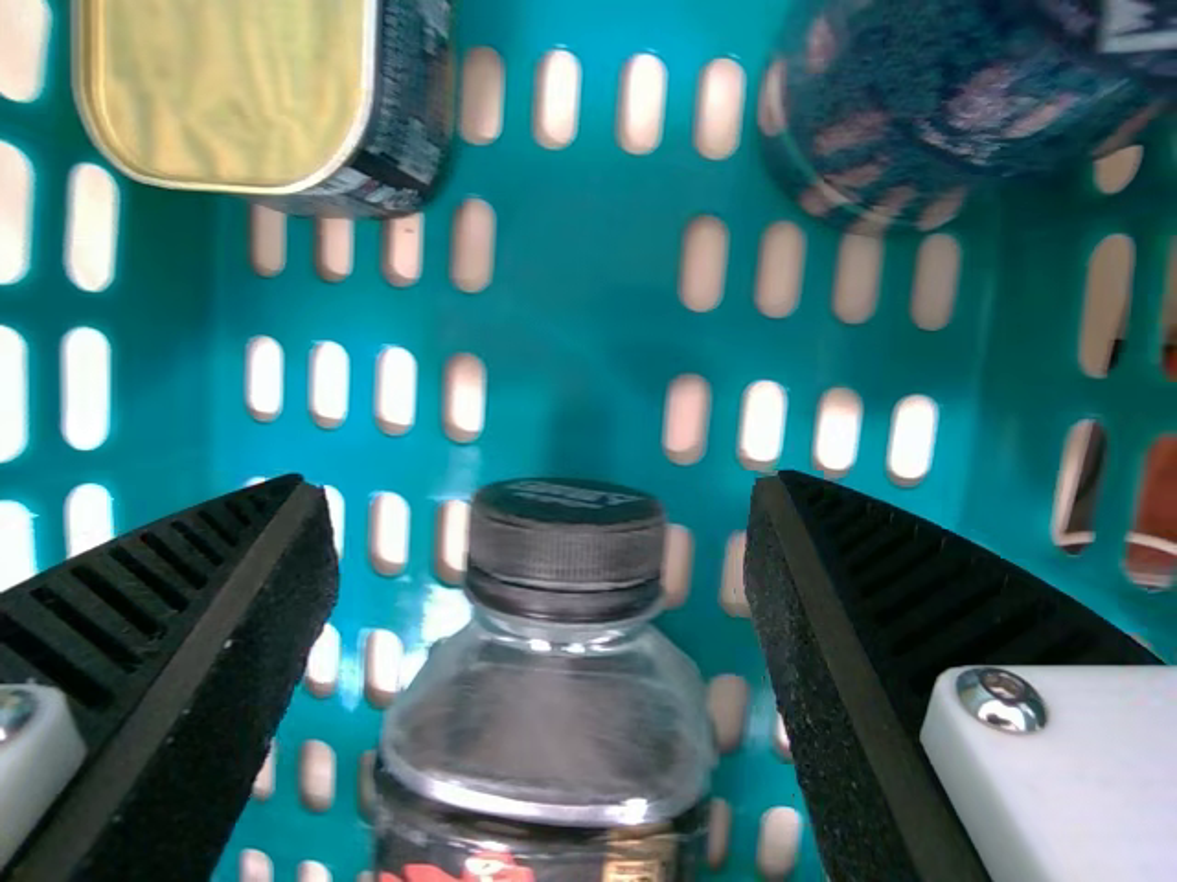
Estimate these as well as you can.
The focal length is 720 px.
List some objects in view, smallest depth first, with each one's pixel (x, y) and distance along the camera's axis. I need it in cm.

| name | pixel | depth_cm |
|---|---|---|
| rectangular tin can | [311, 107] | 12.3 |
| clear bottle with black cap | [559, 735] | 12.3 |
| teal plastic basket | [615, 283] | 17.1 |

